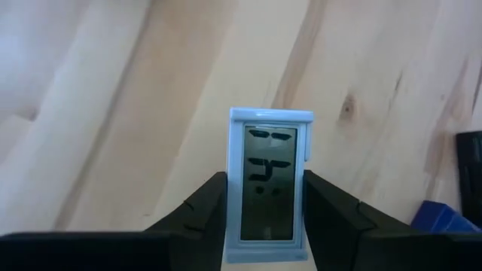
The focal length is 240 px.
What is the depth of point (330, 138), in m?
0.155
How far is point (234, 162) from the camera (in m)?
0.093
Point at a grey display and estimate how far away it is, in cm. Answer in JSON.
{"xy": [269, 141], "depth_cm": 9.4}
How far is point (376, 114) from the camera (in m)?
0.158
